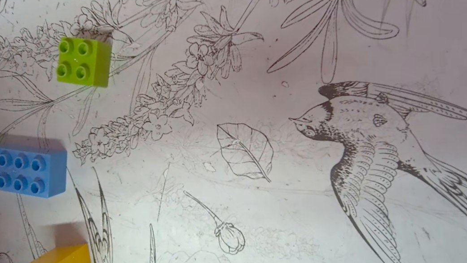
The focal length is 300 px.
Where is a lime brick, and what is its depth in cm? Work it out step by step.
Location: (85, 55)
Endpoints: (59, 59), (109, 64)
Apparent size = √((109 − 59)² + (64 − 59)²) = 50 px
Actual size ≈ 3.6 cm
Depth = focal length × actual size / apparent size = 300 × 3.6 / 50 = 21.6 cm
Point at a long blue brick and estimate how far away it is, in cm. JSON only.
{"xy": [22, 171], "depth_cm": 23.6}
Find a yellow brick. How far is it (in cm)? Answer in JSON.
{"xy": [67, 259], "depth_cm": 22.3}
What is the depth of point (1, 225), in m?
0.267
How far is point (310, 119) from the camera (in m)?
0.202
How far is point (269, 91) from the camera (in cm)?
20.8
